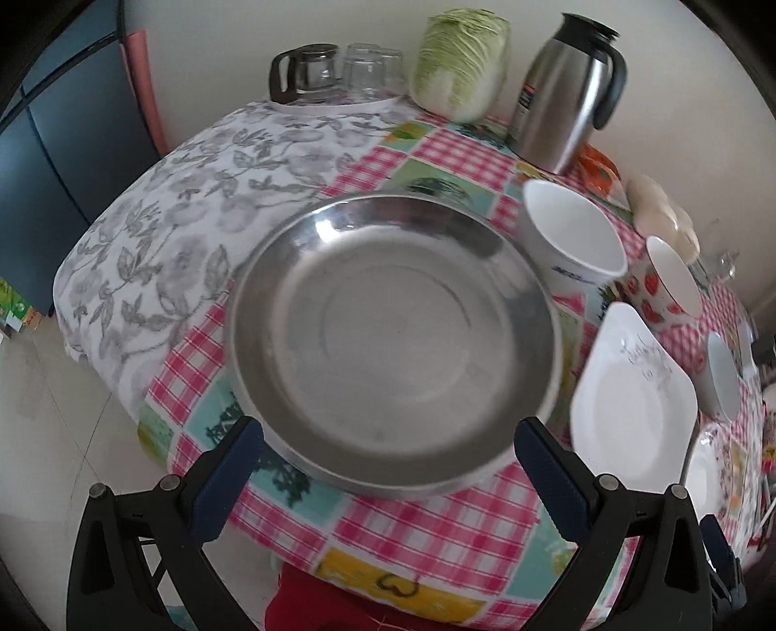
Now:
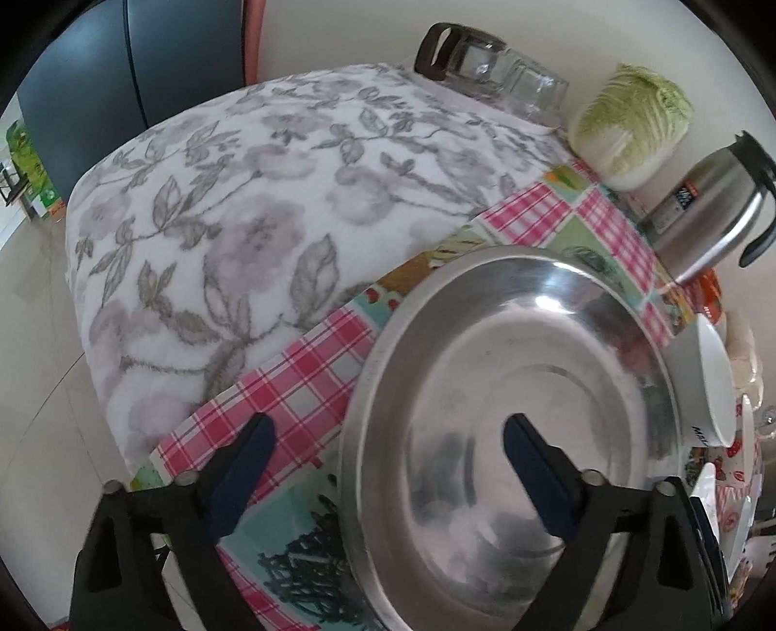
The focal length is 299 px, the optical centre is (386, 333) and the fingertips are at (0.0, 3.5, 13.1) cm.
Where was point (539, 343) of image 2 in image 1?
[370, 254]
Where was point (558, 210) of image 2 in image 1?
[391, 161]
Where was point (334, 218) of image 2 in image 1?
[223, 233]
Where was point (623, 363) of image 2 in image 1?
[463, 245]
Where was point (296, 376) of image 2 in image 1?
[214, 323]
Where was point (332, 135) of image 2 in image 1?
[216, 181]
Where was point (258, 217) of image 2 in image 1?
[180, 251]
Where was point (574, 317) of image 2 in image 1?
[400, 228]
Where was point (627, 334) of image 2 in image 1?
[451, 222]
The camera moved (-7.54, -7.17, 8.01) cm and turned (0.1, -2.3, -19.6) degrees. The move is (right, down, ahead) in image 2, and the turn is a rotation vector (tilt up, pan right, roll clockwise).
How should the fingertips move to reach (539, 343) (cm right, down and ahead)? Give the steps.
Same point in image 1: (370, 254)
Lens distortion: too large to triangulate
Depth by eye ≈ 16.5 cm
Right of the camera ≈ 9.3 cm
Down from the camera ≈ 0.6 cm
Offset = (right, down, depth) - fingertips = (9.3, 0.6, 16.5) - (0.0, 3.5, 13.1) = (9.3, -2.9, 3.4) cm
If I closed now, would that point be between the fingertips? no
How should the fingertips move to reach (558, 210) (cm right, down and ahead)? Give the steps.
Same point in image 1: (391, 161)
Lens distortion: too large to triangulate
Depth by eye ≈ 23.4 cm
Right of the camera ≈ 16.5 cm
Down from the camera ≈ -11.8 cm
Offset = (right, down, depth) - fingertips = (16.5, -11.8, 23.4) - (0.0, 3.5, 13.1) = (16.5, -15.3, 10.3) cm
If I closed now, would that point be between the fingertips? no
